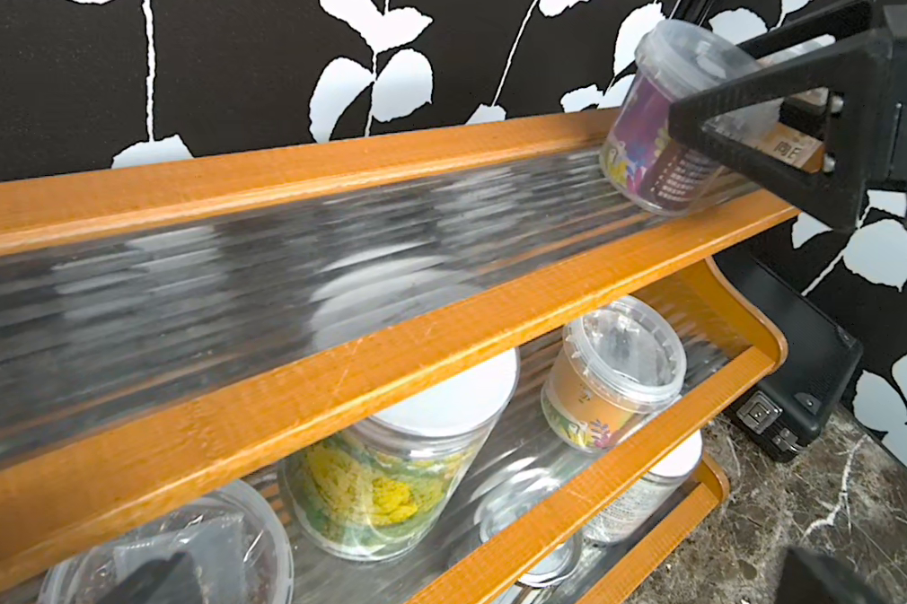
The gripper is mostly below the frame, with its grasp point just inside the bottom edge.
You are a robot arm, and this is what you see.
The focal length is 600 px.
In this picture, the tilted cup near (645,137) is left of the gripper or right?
Right
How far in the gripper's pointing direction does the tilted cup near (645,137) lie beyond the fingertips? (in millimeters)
212 mm
